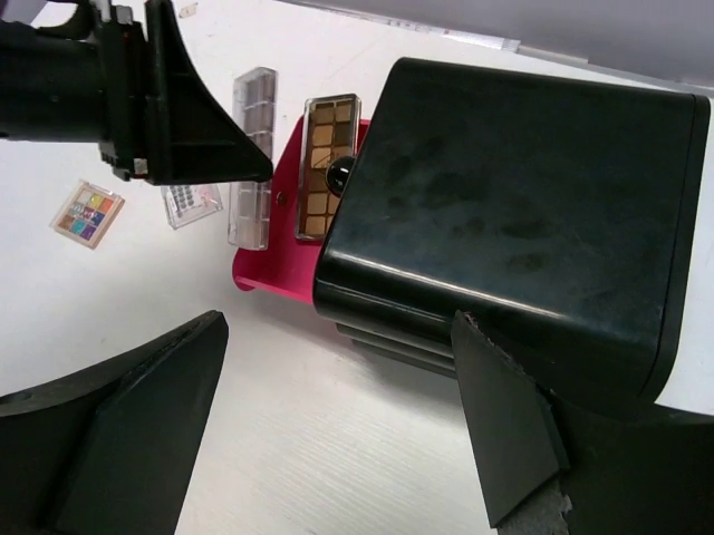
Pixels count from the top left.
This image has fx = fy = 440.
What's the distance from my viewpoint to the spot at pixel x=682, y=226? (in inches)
8.7 in
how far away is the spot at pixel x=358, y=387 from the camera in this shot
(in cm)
40.9 cm
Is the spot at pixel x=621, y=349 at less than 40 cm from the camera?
yes
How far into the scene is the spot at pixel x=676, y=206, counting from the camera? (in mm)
225 mm
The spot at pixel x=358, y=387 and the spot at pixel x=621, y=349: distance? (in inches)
9.7 in
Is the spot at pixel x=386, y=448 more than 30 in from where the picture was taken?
no
